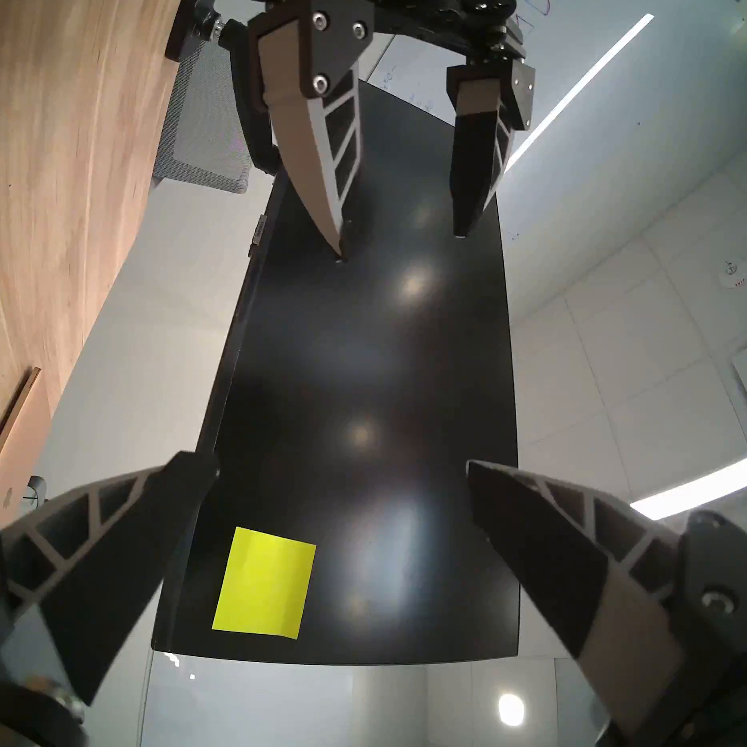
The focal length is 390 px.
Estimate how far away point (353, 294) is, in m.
0.449
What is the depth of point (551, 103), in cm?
160.7
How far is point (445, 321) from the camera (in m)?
0.490
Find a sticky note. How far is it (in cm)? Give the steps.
Position in the image: (262, 598)
Endpoints: (254, 633), (276, 536)
Apparent size = √((276 - 254)² + (633 - 536)²) = 99 px
True size ≈ 7.7 cm
Distance = focal length × true size / apparent size = 390 × 7.7 / 99 = 30.3 cm
